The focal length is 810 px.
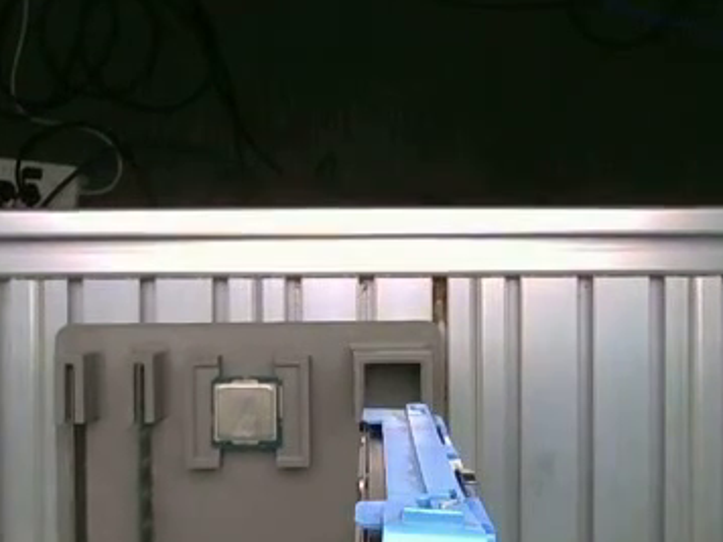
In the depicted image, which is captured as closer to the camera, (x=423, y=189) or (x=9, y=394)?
(x=9, y=394)

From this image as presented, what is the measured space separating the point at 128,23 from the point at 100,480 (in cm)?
100.2

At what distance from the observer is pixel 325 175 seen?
1.265 meters

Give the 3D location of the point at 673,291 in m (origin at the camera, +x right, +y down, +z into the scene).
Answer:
(0.171, 0.011, 0.436)

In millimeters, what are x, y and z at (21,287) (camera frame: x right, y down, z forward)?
(-184, 9, 435)

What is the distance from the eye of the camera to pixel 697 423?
43.5 centimetres

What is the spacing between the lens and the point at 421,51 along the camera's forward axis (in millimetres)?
1263

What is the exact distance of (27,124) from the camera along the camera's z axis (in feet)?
4.157

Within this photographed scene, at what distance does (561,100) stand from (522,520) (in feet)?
3.128

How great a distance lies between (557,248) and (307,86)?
892 millimetres

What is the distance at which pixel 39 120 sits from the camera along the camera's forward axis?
1.267 m

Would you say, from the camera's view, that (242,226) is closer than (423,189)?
Yes

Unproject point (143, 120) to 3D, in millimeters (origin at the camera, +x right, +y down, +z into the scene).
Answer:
(-342, -235, 1265)

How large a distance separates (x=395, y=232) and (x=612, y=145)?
93.1cm

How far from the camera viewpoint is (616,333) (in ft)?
1.429

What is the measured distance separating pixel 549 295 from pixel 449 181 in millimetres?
844

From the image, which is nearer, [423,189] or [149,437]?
[149,437]

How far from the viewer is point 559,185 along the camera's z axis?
1.268m

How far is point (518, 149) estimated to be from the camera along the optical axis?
4.154 ft

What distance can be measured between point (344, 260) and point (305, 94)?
874 mm

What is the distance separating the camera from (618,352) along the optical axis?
435 millimetres
